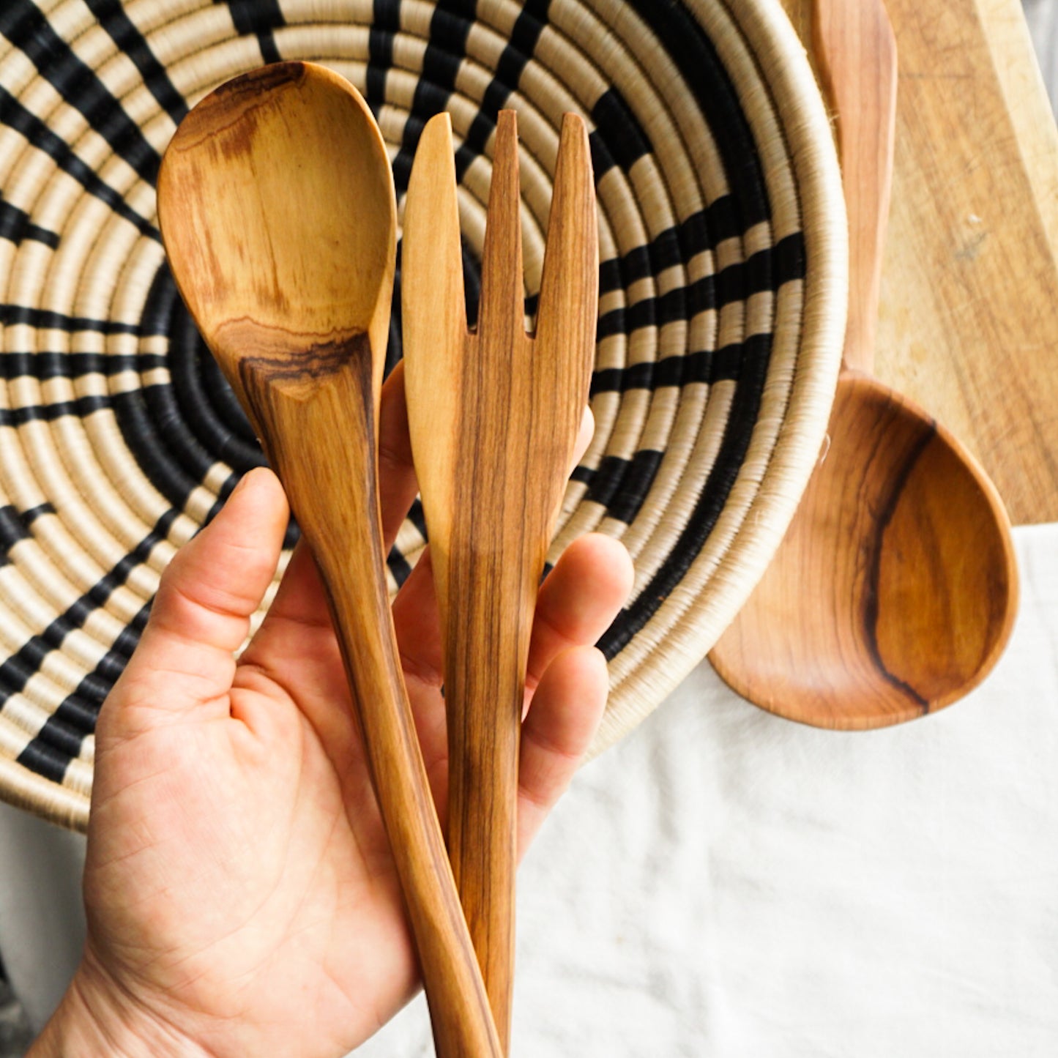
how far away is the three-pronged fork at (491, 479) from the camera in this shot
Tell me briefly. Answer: Depth: 12.3 inches.
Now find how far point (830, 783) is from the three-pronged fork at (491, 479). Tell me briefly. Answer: Approximately 7.6 inches.
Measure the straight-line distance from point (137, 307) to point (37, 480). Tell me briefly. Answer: Best guess: 2.5 inches.
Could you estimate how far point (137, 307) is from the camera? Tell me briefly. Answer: 17.5 inches.
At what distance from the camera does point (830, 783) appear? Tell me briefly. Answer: I'd estimate 17.5 inches.
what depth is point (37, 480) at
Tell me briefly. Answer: Roughly 17.0 inches.
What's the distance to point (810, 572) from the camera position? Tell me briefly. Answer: Its depth is about 18.2 inches.
